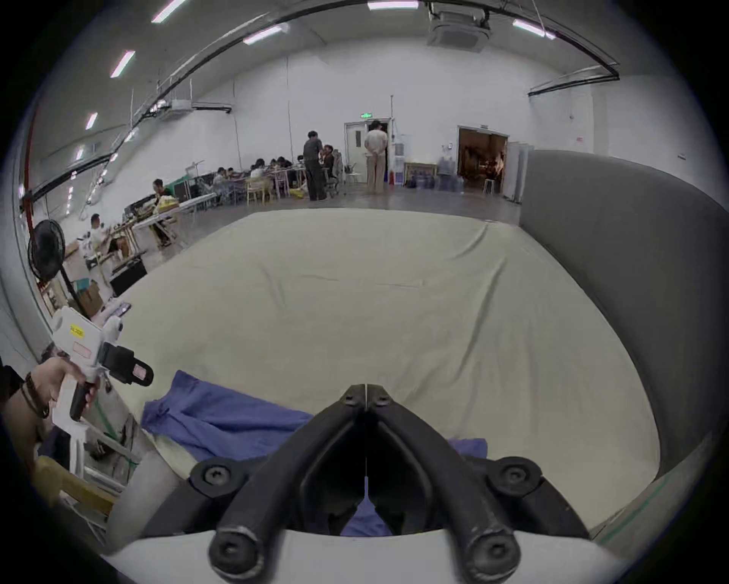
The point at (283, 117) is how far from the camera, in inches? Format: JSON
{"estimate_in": 214.2}
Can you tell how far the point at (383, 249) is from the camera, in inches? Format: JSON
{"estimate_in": 30.8}
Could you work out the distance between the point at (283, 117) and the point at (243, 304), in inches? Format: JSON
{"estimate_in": 319.5}
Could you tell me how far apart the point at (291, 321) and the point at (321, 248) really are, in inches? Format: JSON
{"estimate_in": 16.2}
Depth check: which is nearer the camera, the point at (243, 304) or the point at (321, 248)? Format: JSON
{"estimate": "point at (243, 304)"}
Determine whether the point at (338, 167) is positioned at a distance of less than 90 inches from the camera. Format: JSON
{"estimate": false}
